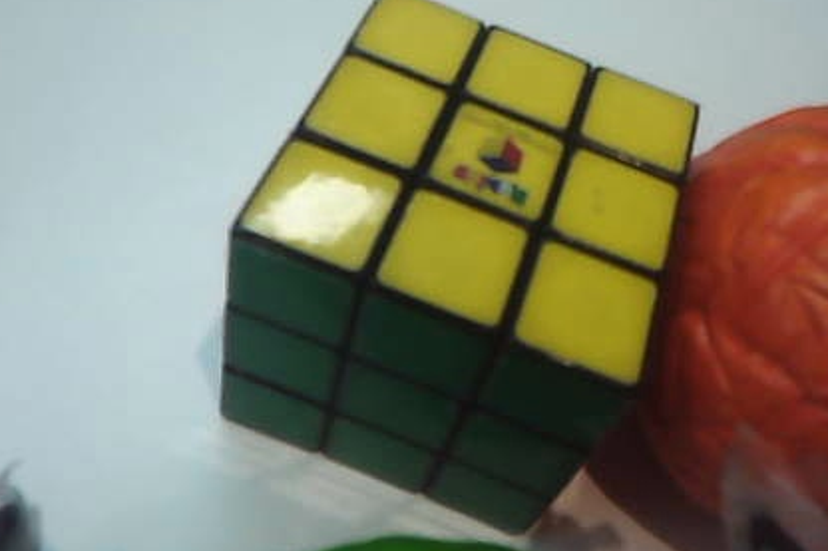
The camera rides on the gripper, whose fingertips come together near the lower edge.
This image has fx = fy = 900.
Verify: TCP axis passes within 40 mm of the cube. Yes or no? yes
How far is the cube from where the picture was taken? The camera is separated from the cube by 120 mm.
